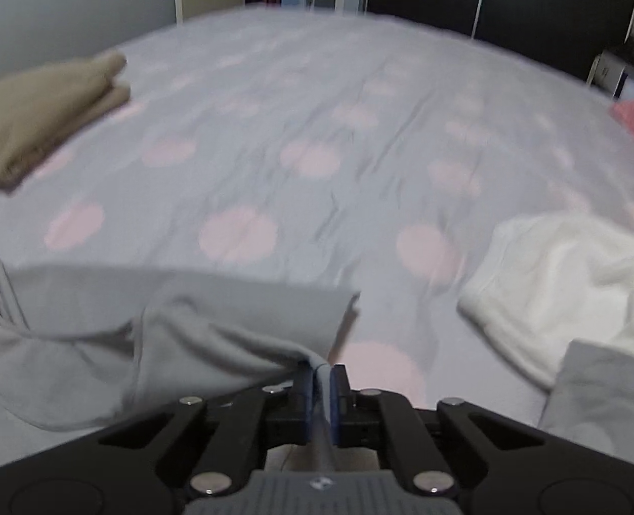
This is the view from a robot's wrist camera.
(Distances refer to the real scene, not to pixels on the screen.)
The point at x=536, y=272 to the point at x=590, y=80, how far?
about 216.4 cm

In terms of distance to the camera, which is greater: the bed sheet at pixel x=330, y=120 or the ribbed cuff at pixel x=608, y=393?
the bed sheet

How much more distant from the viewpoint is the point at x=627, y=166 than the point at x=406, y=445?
about 50.7 cm

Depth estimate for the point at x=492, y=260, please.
about 31.4 cm

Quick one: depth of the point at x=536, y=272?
about 29.2 cm

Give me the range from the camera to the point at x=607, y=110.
about 85.5 cm

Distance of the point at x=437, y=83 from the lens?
about 69.6 cm

